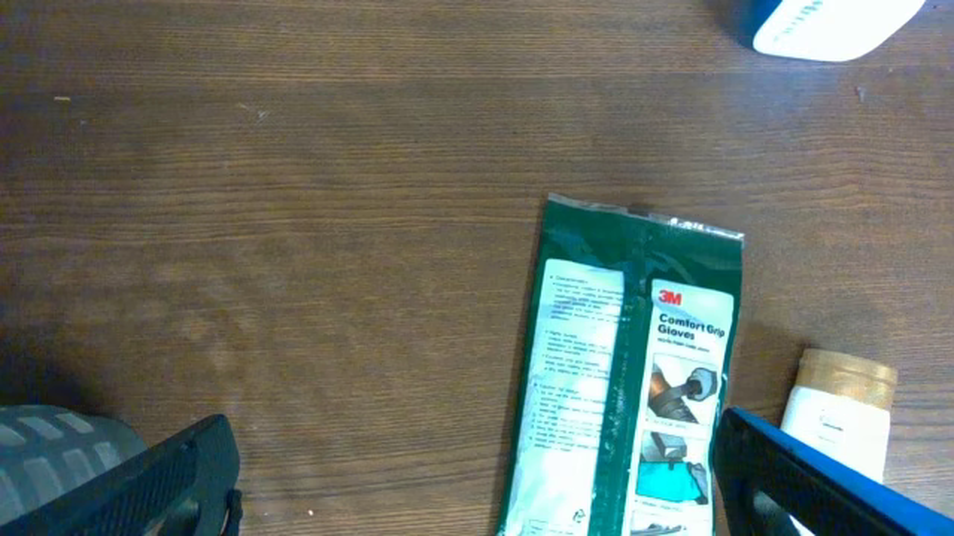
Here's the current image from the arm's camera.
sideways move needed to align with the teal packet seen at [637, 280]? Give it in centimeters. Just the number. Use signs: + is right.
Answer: +10.4
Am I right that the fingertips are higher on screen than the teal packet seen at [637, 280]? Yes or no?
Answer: no
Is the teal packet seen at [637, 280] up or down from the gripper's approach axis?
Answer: down
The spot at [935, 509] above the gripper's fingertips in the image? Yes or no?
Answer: no
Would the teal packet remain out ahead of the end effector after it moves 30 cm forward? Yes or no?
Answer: no
